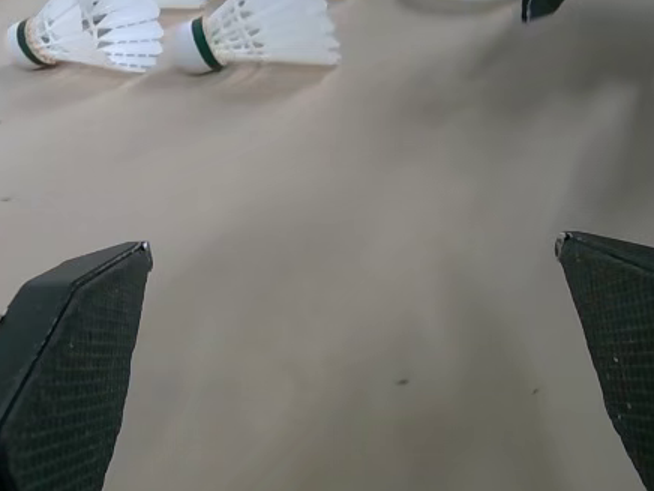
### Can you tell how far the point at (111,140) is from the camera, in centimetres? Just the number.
24.4

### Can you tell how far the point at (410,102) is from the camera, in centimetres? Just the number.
23.8

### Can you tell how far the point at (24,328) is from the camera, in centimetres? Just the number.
6.8

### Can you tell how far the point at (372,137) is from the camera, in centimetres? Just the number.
22.1

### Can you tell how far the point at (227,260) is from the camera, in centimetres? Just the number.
17.6

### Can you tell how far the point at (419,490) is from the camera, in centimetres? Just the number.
11.7

